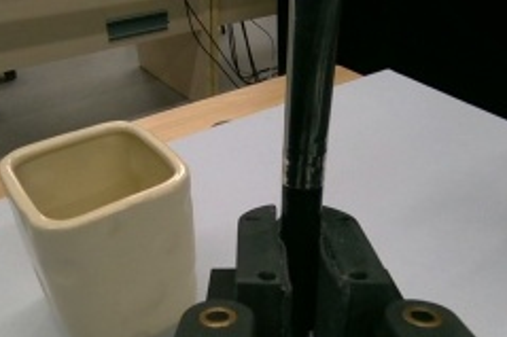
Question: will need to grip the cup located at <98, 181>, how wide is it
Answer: Around 8.1 centimeters

